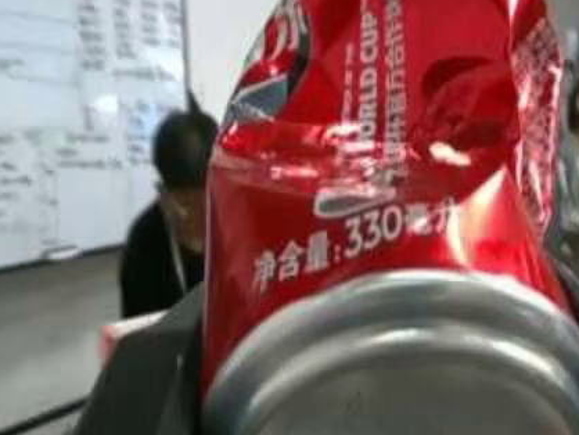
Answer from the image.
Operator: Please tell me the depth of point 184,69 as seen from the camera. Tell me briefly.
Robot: Measured from the camera, point 184,69 is 290.7 cm away.
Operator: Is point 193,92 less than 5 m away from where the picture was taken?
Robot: Yep.
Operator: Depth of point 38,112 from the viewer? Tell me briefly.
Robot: In this image, the depth of point 38,112 is roughly 241.8 cm.
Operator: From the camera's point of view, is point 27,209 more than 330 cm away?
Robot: Nope.
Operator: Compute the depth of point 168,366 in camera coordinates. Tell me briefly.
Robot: Measured from the camera, point 168,366 is 9.8 cm away.
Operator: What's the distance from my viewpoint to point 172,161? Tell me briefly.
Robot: The z-distance from the camera to point 172,161 is 175.4 cm.
